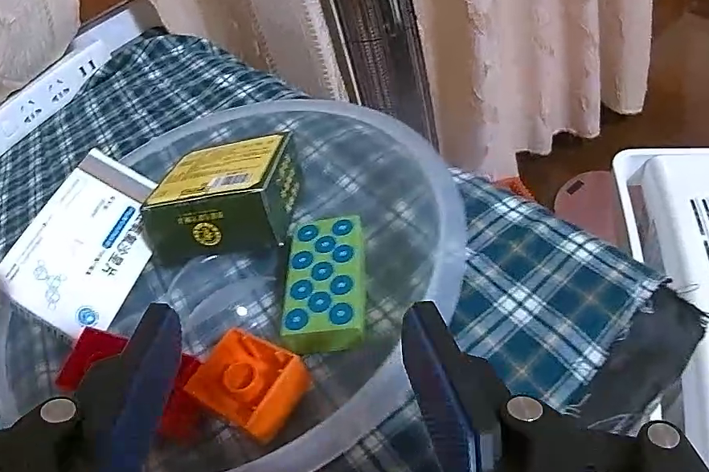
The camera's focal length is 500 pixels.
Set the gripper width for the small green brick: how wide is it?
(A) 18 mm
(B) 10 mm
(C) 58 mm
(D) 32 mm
D
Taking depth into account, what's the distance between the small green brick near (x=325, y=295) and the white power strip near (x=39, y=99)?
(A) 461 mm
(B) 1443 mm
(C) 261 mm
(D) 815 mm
A
